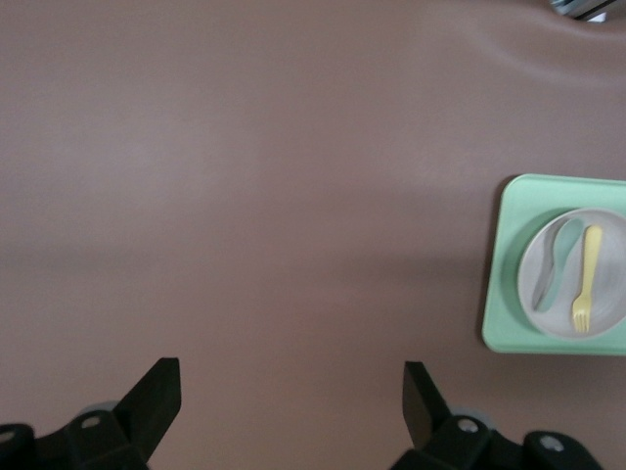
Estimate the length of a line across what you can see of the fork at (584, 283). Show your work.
True size ≈ 15.9 cm
Opposite edges: (578, 332), (593, 225)
Size in pixels = √((593 - 578)² + (332 - 225)²) = 108 px
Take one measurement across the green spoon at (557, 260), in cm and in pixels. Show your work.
True size ≈ 14.3 cm
Opposite edges: (537, 311), (575, 218)
Size in pixels = √((575 - 537)² + (311 - 218)²) = 100 px
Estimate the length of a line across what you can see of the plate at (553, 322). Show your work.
True size ≈ 19.1 cm
Opposite edges: (571, 211), (571, 340)
Size in pixels = 340 - 211 = 129 px
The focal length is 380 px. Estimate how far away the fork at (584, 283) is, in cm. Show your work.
Depth = focal length × true size / size in pixels = 380 × 15.9 / 108 = 55.9 cm
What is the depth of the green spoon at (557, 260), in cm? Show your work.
Depth = focal length × true size / size in pixels = 380 × 14.3 / 100 = 54.3 cm
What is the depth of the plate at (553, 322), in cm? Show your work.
Depth = focal length × true size / size in pixels = 380 × 19.1 / 129 = 56.3 cm
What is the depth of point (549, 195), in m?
0.54
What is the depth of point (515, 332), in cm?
57.2
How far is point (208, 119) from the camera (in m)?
0.49
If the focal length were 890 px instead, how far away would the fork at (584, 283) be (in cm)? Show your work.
Depth = focal length × true size / size in pixels = 890 × 15.9 / 108 = 131.0 cm
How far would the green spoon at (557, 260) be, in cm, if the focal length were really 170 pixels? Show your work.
Depth = focal length × true size / size in pixels = 170 × 14.3 / 100 = 24.3 cm
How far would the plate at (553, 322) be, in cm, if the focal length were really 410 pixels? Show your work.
Depth = focal length × true size / size in pixels = 410 × 19.1 / 129 = 60.7 cm
